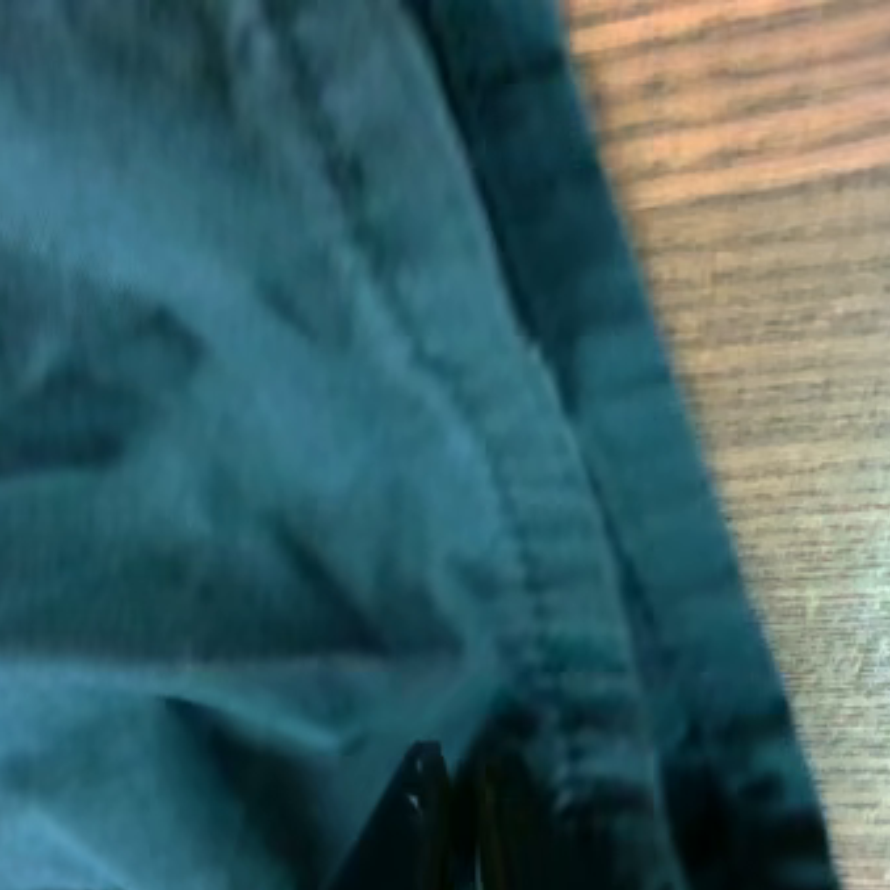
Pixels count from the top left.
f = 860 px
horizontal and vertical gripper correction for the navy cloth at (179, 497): left by 3.9 centimeters, up by 2.2 centimeters
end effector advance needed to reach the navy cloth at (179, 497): 2.7 centimeters
